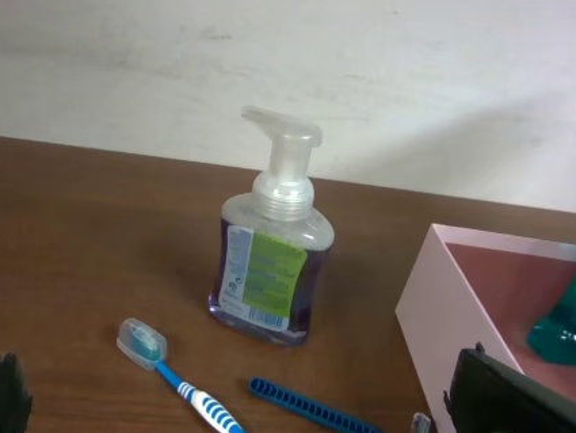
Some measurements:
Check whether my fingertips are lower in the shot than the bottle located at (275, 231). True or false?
true
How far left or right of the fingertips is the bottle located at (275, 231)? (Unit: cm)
2.2 to the right
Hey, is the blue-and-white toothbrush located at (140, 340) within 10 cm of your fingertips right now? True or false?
false
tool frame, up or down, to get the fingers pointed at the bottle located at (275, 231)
down
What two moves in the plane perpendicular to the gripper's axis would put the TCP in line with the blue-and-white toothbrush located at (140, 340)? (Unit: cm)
7.0 to the left and 13.4 down
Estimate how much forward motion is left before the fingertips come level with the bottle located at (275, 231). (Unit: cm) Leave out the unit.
18.8
